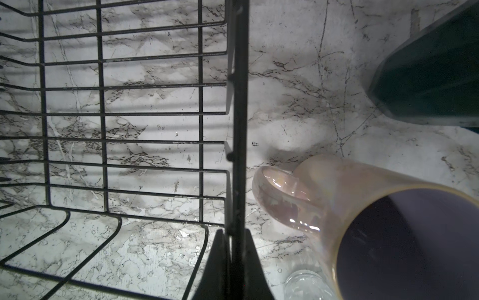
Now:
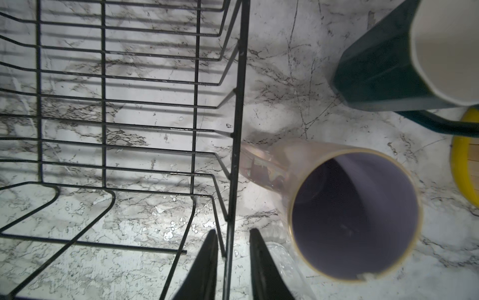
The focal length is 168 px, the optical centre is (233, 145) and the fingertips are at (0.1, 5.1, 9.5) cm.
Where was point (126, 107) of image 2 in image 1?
[148, 128]
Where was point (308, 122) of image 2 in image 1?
[344, 136]
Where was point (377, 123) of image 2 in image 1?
[427, 135]
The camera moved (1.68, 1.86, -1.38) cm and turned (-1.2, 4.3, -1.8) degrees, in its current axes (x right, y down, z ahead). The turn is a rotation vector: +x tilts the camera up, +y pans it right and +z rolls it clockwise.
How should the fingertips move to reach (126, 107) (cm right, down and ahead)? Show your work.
Same point in image 1: (148, 128)
Lens distortion: small, but non-square pixels can throw off triangulation
Estimated depth: about 21.9 cm
Right of the camera: about -14.0 cm
Down from the camera: about -4.6 cm
From the fingertips = (right, down, depth) - fingertips = (-14.0, -4.6, 21.9) - (0.1, 5.1, 9.5) = (-14.1, -9.7, 12.4) cm
Between the fingers? no
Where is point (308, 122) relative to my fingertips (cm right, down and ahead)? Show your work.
Same point in image 1: (344, 136)
Lens distortion: small
Without the rotation = (344, 136) rotated by (1.2, -4.3, 1.8) degrees = (327, 136)
Parallax in x = 327 - 308 = 19 px
Pixels from centre = 327 - 233 = 94 px
Depth = (focal length * move right - pixels from centre * move ahead) / parallax = (168 * 1.68 - 94 * (-1.38)) / 19 = (282.24 - (-129.72)) / 19 = 411.96 / 19 = 21.7 cm
Right of the camera: about 9.7 cm
Down from the camera: about -2.8 cm
From the fingertips = (right, down, depth) - fingertips = (9.7, -2.8, 21.7) - (0.1, 5.1, 9.5) = (9.6, -7.9, 12.2) cm
Between the fingers? no
